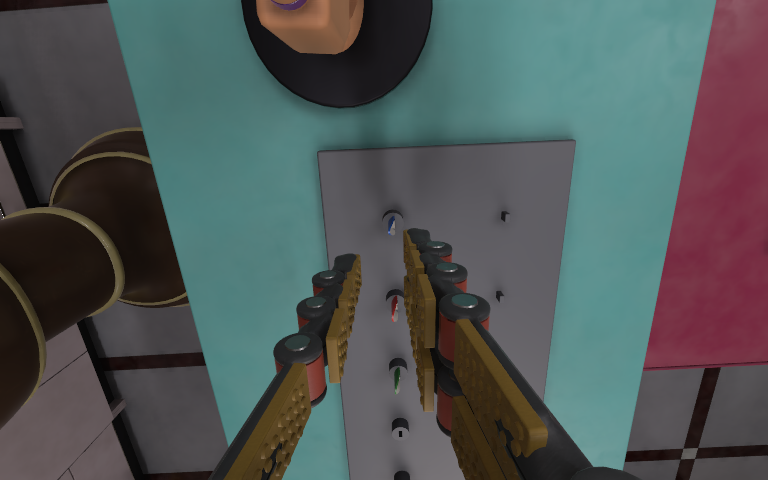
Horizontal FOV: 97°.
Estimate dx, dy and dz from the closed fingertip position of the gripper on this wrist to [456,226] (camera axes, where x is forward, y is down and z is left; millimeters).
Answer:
(130, -33, -64)

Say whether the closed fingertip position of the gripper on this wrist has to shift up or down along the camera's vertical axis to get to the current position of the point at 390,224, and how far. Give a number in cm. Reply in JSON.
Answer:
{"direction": "up", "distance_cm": 3.4}

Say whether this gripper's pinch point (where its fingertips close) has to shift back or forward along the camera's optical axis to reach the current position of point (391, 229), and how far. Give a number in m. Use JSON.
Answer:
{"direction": "forward", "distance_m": 0.112}

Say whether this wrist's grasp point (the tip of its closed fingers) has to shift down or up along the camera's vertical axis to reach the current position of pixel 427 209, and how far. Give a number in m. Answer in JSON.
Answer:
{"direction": "up", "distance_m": 0.048}

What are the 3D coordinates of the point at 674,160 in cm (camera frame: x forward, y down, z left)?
(28.8, -6.7, -24.3)

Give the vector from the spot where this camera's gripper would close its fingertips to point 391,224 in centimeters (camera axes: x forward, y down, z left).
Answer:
(9.8, -3.4, -0.7)

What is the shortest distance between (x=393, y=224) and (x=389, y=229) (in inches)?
0.81

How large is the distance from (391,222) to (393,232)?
0.46 inches

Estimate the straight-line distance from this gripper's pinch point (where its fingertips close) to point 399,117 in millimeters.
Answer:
164

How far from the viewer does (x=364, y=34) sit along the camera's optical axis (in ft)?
0.803

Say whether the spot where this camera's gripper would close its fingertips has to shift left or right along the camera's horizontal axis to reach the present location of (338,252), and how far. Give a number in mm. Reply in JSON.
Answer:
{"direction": "left", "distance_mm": 40}

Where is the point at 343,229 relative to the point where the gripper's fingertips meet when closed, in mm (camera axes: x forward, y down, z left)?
(131, -31, 34)

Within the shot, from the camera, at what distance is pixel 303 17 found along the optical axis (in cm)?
13.1

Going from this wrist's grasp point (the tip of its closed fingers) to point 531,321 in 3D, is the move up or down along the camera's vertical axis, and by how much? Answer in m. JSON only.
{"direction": "down", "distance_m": 0.056}

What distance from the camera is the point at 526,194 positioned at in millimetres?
289

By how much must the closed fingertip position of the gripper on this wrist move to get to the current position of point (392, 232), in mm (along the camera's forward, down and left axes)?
(107, -28, -8)

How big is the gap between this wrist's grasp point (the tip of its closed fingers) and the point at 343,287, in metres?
0.028

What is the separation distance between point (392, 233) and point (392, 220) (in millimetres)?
10

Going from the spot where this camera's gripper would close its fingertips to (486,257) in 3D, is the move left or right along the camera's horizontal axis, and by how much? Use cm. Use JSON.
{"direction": "right", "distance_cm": 9.2}

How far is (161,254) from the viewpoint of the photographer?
83.4 cm
